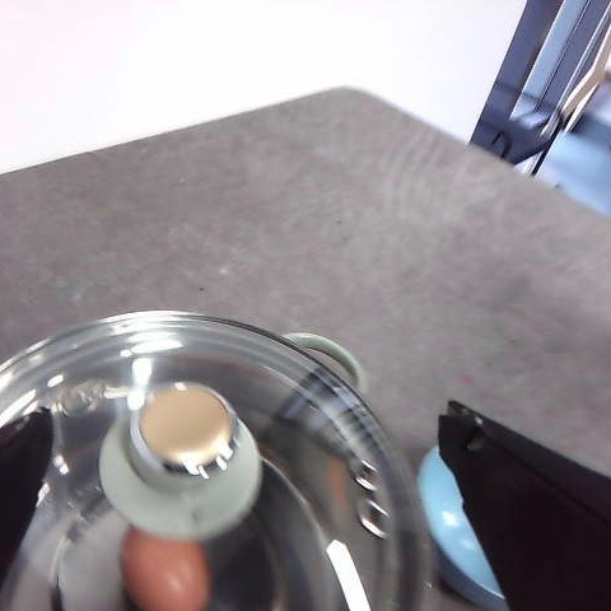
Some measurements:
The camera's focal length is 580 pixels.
<question>Taking the top-left corner as the origin, which would have the maximum y pixel coordinate, the lid @ [220, 467] or the brown egg @ [164, 572]?</question>
<answer>The brown egg</answer>
<question>After a vertical cut through the gripper's center, which piece, left or right, should I keep to hold on to the brown egg @ [164, 572]?</question>
<answer>Left</answer>
